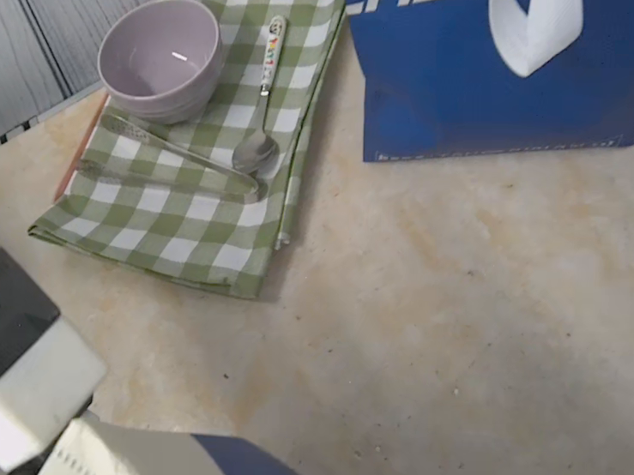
closer to viewer the lilac bowl vs the green checked cloth ... the green checked cloth
grip width for the lilac bowl ... 11.0 centimetres
straight-line distance the green checked cloth located at <207, 241> to the lilac bowl located at <161, 45> ... 19.9 centimetres
